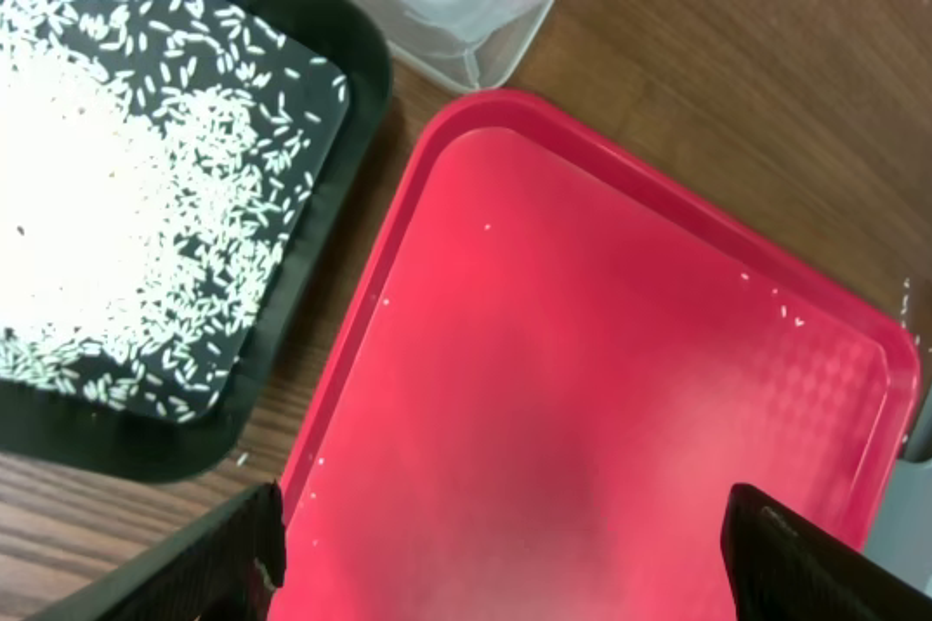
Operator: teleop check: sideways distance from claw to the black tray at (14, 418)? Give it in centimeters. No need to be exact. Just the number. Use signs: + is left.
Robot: +17
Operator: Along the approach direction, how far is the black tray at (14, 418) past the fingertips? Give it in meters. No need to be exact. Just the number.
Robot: 0.09
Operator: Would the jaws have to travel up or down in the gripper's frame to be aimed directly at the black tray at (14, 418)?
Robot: down
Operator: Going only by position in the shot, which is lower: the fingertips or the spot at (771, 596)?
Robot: the spot at (771, 596)
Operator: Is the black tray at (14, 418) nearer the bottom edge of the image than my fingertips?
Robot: no
